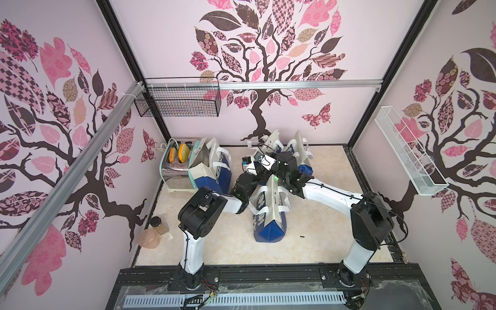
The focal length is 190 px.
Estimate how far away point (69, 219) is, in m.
0.57
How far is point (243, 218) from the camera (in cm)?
92.1
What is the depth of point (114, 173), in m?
0.77
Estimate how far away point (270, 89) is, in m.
0.99
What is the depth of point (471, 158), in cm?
58.2
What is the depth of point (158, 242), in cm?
84.1
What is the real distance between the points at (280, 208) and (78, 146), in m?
0.71
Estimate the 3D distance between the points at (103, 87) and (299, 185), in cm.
80.8
